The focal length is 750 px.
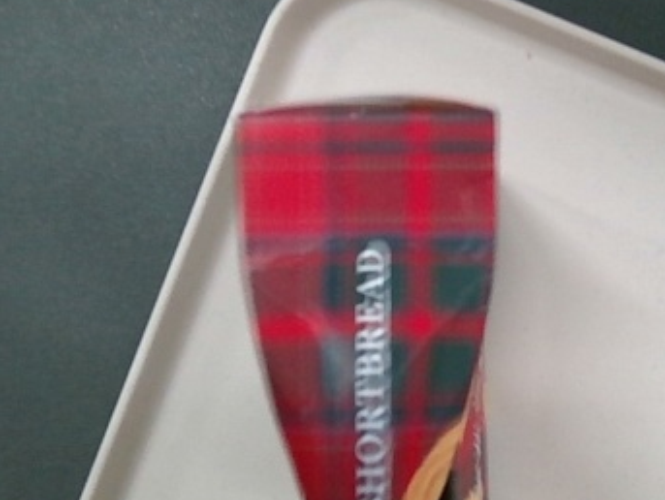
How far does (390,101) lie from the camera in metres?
0.12

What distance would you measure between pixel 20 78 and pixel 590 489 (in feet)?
0.68

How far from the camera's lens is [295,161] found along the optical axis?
0.11m

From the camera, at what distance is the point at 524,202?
0.717ft

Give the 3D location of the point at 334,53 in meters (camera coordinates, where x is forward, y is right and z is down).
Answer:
(0.224, 0.001, -0.058)

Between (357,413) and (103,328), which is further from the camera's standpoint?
(103,328)

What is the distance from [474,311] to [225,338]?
12.8cm

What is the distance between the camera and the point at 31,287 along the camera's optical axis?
233 millimetres

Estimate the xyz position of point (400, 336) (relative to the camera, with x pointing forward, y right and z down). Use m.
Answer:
(0.111, 0.010, 0.013)

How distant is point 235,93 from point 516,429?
0.13m

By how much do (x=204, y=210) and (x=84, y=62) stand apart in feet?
0.18

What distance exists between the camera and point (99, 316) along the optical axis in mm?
232

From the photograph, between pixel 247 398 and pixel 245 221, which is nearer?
pixel 245 221

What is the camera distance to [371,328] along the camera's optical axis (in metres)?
0.11

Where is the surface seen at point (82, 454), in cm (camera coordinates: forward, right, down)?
(23.2, -7.3, 6.0)

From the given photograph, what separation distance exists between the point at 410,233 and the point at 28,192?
0.16 meters

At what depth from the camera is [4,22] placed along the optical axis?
23.4 cm

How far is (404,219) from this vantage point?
0.363ft

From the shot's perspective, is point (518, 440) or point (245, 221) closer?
point (245, 221)

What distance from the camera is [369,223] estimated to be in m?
0.11

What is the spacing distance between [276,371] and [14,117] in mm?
157
